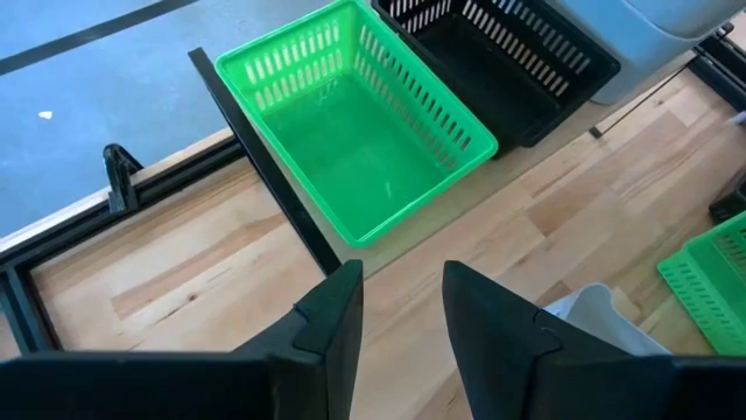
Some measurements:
<question>For alignment with the black basket at pixel [512, 47], how should the TCP move sideways and vertically in the tool frame? Report lengths in centimetres.</question>
<answer>11 cm to the right, 8 cm up.</answer>
<question>For alignment with the green basket at pixel [354, 133], how should the TCP move sideways and vertically in the tool frame? Report lengths in centimetres.</question>
<answer>3 cm to the left, 1 cm up.</answer>
<question>Robot self-check: advance 9 cm in gripper direction; still short of the green basket at pixel [354, 133]? (yes/no)</question>
<answer>Yes.</answer>
<question>Along the gripper's pointing direction, how far is the fingertip plane from the black basket at pixel [512, 47]? Report lengths in centimetres.</question>
<answer>26 cm.</answer>
